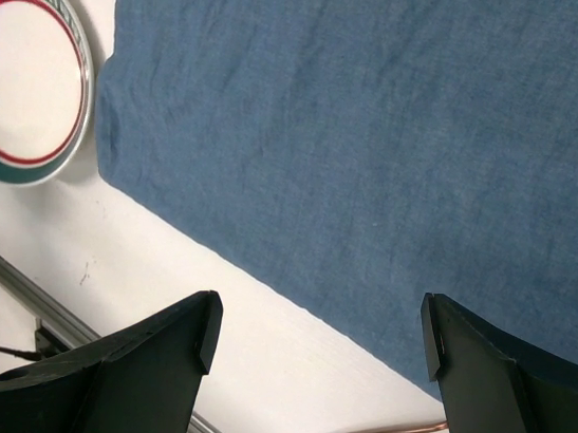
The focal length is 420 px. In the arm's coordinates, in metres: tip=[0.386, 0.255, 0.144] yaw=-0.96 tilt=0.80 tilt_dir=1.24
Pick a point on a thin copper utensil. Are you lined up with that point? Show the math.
Thin copper utensil: pixel (401, 431)
Where the gripper would land if it went straight down: (429, 238)
Error right in the picture ~ -0.016 m
Error up in the picture ~ -0.149 m
Picture right, in the arm's axes = (cos(yaw), sin(yaw)) = (cos(-0.96), sin(-0.96)) = (0.574, -0.819)
Picture up, in the arm's axes = (-sin(yaw), cos(yaw)) = (0.819, 0.574)
Move = error right * picture right + error up * picture up = -0.016 * (0.574, -0.819) + (-0.149) * (0.819, 0.574) = (-0.131, -0.072) m
New position = tip + move = (0.386, 0.255) + (-0.131, -0.072) = (0.255, 0.183) m
Distance to move = sqrt((-0.131)**2 + (-0.072)**2) = 0.149 m
Lined up (within 0.02 m)? 0.149 >= 0.02, so no
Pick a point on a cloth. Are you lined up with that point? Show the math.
Cloth: pixel (376, 153)
Where the gripper would land if it went straight down: (429, 238)
Error right in the picture ~ -0.035 m
Error up in the picture ~ 0.048 m
Picture right, in the arm's axes = (cos(yaw), sin(yaw)) = (cos(-0.96), sin(-0.96)) = (0.574, -0.819)
Picture up, in the arm's axes = (-sin(yaw), cos(yaw)) = (0.819, 0.574)
Move = error right * picture right + error up * picture up = -0.035 * (0.574, -0.819) + 0.048 * (0.819, 0.574) = (0.019, 0.056) m
New position = tip + move = (0.386, 0.255) + (0.019, 0.056) = (0.405, 0.311) m
Distance to move = sqrt(0.019**2 + 0.056**2) = 0.059 m
Lined up (within 0.02 m)? 0.059 >= 0.02, so no
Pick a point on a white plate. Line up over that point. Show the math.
White plate: pixel (41, 74)
Where the gripper would land if it went straight down: (429, 238)
Error right in the picture ~ -0.409 m
Error up in the picture ~ 0.123 m
Picture right, in the arm's axes = (cos(yaw), sin(yaw)) = (cos(-0.96), sin(-0.96)) = (0.574, -0.819)
Picture up, in the arm's axes = (-sin(yaw), cos(yaw)) = (0.819, 0.574)
Move = error right * picture right + error up * picture up = -0.409 * (0.574, -0.819) + 0.123 * (0.819, 0.574) = (-0.134, 0.406) m
New position = tip + move = (0.386, 0.255) + (-0.134, 0.406) = (0.252, 0.661) m
Distance to move = sqrt((-0.134)**2 + 0.406**2) = 0.428 m
Already lined up (within 0.02 m)? 0.428 >= 0.02, so no
